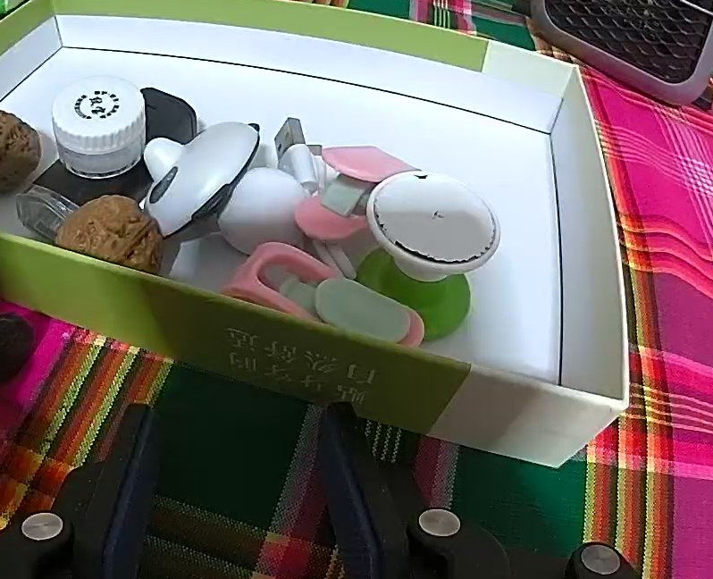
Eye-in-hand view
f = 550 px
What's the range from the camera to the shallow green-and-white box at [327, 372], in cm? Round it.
12 centimeters
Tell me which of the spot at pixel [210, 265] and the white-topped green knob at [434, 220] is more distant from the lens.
the spot at pixel [210, 265]
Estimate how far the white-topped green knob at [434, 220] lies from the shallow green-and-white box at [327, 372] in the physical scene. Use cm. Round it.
4 centimeters
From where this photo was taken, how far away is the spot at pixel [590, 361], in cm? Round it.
13 centimeters
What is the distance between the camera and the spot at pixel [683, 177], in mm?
227 millimeters
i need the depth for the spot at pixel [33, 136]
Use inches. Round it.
6 inches
